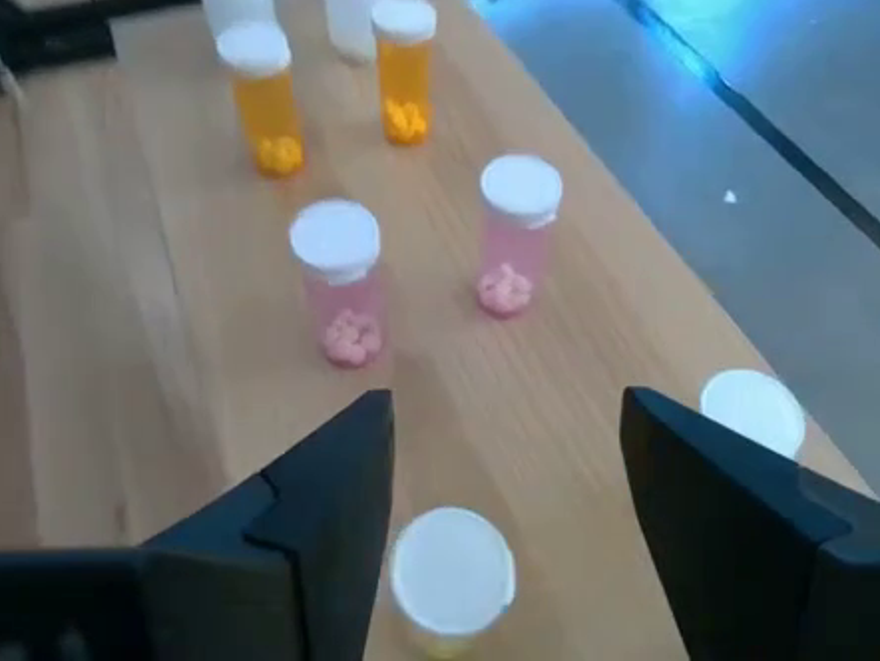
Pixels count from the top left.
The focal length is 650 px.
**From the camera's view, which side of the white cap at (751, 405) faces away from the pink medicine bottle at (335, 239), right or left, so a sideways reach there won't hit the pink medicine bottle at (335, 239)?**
right

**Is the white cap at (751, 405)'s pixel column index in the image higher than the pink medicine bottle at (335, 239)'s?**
yes

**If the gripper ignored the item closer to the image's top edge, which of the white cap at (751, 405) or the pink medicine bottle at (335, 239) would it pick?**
the white cap

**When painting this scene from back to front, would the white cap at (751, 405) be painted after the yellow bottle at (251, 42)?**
yes

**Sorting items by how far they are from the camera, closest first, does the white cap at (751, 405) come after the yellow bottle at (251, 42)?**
no

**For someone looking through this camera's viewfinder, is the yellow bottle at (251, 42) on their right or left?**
left

